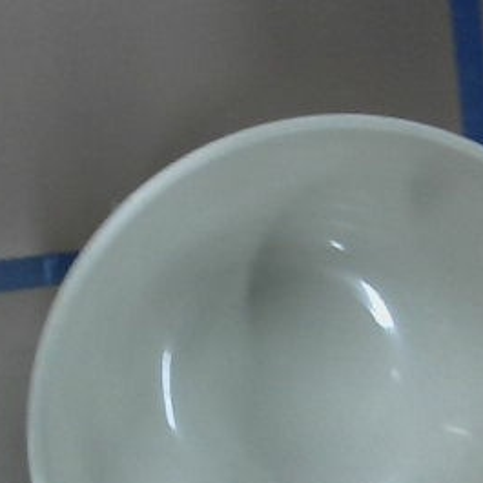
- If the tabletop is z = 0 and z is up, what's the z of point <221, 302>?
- Its height is 0.0cm.
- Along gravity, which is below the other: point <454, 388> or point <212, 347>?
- Point <212, 347> is lower.
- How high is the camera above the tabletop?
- It's 27.6cm up.
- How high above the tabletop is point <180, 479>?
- It's 1.8cm up.
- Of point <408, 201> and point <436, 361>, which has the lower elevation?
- Point <436, 361> is lower.
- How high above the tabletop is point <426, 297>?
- Its height is 1.8cm.
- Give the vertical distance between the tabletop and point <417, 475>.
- Its height is 2.1cm.
